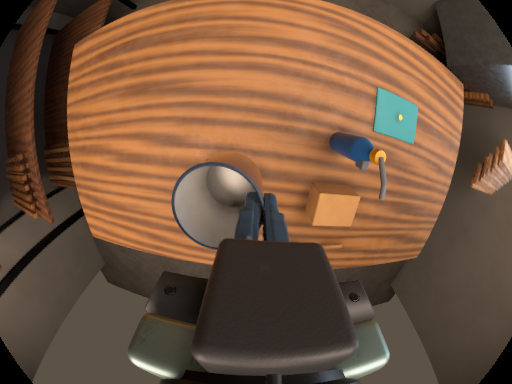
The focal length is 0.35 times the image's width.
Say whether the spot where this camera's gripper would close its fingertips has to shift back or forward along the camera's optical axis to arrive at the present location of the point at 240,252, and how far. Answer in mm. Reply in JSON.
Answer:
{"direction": "back", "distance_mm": 124}

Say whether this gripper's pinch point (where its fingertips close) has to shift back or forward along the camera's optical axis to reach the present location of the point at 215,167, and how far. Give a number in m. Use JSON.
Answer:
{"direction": "forward", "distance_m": 0.052}

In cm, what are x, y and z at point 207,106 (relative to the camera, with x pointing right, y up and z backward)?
(-13.4, 23.6, -43.8)

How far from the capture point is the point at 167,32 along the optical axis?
0.334 m

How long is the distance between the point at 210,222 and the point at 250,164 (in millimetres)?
76

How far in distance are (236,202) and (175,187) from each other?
0.109 metres

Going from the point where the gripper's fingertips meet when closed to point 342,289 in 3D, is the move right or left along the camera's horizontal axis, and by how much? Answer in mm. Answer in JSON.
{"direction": "right", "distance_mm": 29}

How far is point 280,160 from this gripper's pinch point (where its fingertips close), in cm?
34.7

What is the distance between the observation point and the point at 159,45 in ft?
1.153

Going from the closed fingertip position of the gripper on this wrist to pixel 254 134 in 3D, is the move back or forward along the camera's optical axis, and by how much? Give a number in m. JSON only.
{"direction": "forward", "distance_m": 0.300}

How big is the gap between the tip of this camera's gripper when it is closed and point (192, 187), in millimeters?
74

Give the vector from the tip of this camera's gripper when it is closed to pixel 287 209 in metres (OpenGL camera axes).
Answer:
(0.096, -0.048, -0.388)

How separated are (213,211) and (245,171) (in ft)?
0.308

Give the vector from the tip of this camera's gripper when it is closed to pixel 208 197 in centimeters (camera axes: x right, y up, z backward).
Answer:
(-6.6, 0.1, -5.5)

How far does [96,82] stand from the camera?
37.4 cm

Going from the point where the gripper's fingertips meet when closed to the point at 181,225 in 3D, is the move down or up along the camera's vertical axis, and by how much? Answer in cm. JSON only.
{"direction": "down", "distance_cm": 2.2}

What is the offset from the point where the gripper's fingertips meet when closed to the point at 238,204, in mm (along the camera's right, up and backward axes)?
(-28, -9, -67)

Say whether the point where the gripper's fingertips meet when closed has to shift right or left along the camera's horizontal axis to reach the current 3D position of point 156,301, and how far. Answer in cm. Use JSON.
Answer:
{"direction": "left", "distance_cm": 3.8}

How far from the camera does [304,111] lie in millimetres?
439

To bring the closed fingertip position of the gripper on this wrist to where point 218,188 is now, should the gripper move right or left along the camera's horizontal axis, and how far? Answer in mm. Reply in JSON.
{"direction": "left", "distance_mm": 54}
